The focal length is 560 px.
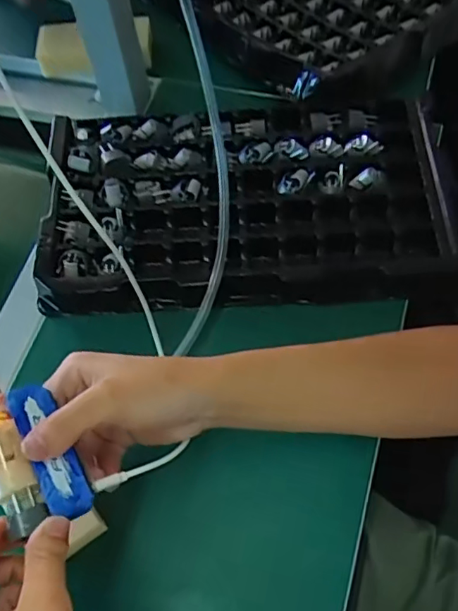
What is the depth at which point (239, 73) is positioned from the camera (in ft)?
2.06

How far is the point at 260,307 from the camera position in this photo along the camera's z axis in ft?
1.58

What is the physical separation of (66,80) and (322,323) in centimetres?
42.0

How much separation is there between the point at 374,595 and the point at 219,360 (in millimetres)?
307

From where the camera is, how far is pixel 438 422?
0.39 meters

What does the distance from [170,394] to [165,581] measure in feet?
0.50

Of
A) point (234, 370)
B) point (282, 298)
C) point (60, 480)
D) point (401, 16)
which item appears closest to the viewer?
point (60, 480)

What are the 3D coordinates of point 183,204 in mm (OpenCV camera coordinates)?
(-41, -88, 512)

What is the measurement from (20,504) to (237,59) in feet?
1.67

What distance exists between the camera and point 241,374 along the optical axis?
35.0 centimetres

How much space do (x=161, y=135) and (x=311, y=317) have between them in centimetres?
22.8

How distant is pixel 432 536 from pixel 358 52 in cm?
48.4

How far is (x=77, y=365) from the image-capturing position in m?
0.35

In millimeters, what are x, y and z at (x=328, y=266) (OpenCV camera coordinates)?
(82, -31, 467)

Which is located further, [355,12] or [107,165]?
[355,12]

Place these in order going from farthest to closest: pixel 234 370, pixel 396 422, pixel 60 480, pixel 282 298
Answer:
pixel 282 298 > pixel 396 422 > pixel 234 370 > pixel 60 480

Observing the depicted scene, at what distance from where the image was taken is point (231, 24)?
624 millimetres

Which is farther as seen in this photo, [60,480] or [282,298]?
[282,298]

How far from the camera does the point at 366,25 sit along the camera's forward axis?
61.5cm

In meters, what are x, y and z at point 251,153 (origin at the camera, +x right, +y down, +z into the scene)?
(0.021, -0.137, 0.532)

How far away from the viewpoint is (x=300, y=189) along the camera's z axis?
0.51m

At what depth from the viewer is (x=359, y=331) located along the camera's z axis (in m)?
0.49

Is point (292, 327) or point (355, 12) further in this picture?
point (355, 12)
